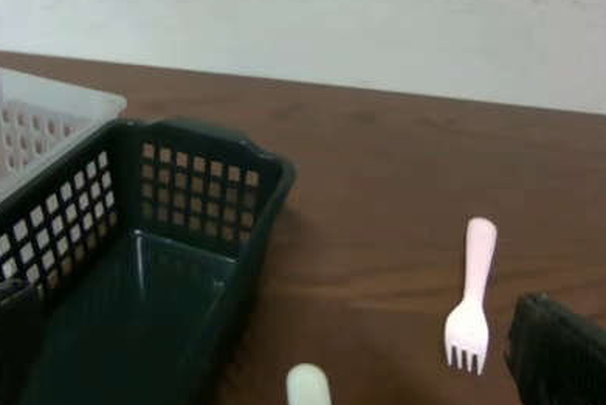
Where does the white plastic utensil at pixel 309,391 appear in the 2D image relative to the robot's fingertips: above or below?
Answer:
below
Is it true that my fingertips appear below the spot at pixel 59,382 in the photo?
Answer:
no
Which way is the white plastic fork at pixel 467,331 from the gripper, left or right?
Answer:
right
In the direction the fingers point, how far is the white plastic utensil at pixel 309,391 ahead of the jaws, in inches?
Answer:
4.6 in
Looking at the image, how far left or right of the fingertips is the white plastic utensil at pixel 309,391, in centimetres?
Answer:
1.9 cm to the right
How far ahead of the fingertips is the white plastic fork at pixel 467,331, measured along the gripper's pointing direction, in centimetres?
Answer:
16.1 cm
